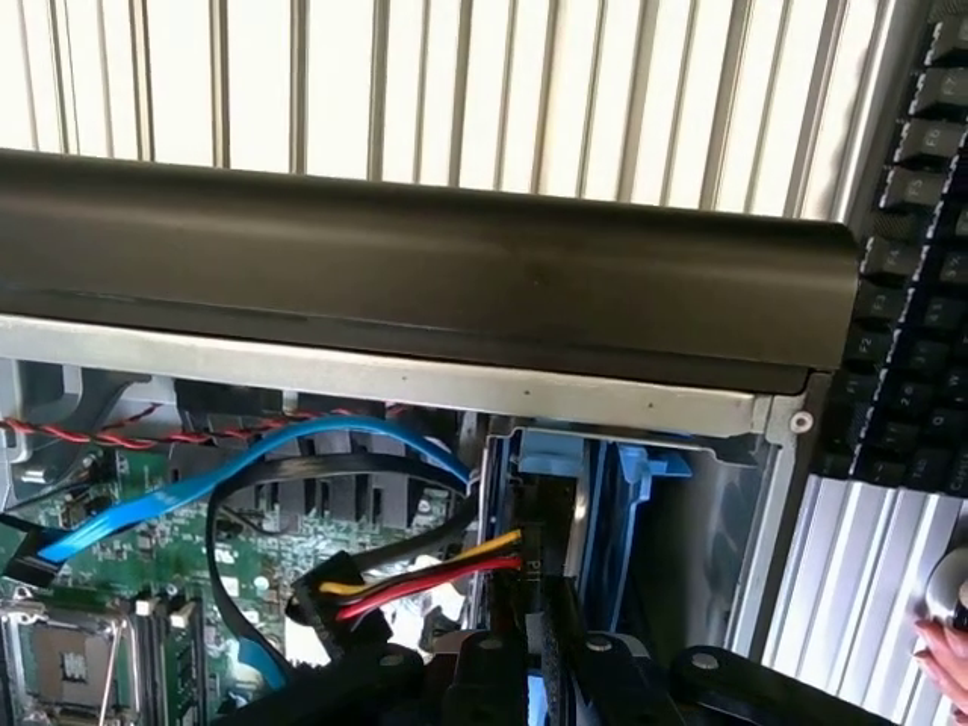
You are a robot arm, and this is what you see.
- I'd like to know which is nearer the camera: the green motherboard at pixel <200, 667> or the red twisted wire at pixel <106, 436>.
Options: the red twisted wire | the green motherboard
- the red twisted wire
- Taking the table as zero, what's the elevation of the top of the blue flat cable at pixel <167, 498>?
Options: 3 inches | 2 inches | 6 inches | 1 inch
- 6 inches
